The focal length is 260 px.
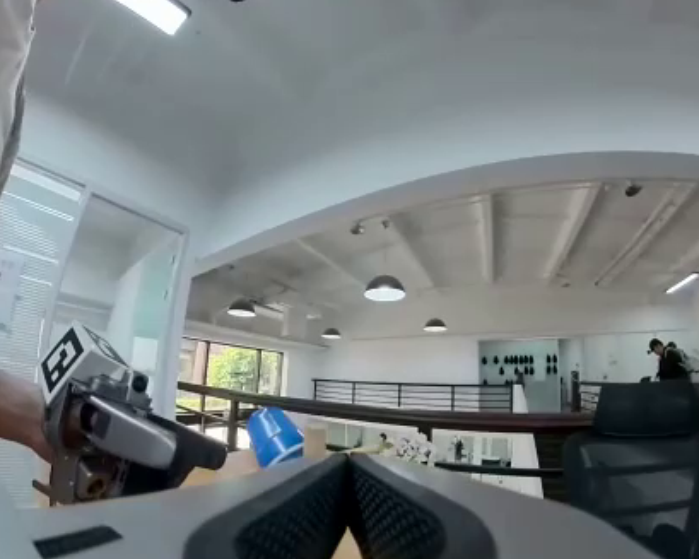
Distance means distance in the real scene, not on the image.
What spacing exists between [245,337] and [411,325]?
419.0 centimetres

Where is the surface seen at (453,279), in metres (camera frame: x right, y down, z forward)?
(2.540, -0.056, 6.056)

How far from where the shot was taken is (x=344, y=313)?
717.0 centimetres

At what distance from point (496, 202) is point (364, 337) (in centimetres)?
456.8

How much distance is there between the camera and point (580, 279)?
4930mm

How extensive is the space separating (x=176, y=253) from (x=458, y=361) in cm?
587.6

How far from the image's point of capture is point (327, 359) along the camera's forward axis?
22.946 feet

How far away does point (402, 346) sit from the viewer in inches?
247.46

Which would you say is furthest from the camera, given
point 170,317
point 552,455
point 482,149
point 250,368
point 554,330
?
point 250,368

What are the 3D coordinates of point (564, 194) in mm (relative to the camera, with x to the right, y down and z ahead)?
(2974, -1341, 2996)

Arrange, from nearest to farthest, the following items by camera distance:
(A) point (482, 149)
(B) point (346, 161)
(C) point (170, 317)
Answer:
(A) point (482, 149) < (B) point (346, 161) < (C) point (170, 317)

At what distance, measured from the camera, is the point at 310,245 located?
4.79 metres

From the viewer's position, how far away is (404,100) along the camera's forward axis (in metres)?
1.73

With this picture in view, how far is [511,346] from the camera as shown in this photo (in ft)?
18.32

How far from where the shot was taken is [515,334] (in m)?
5.37

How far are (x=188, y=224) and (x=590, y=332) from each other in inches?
304.52

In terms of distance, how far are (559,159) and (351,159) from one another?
4.143ft

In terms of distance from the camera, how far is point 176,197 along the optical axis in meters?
2.31

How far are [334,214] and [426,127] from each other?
82.3 centimetres

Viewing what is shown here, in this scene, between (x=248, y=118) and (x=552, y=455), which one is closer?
(x=248, y=118)

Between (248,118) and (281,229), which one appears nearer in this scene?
(281,229)

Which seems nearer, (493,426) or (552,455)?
(493,426)

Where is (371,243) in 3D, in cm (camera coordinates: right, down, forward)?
(40.2, -66.0, 472.9)
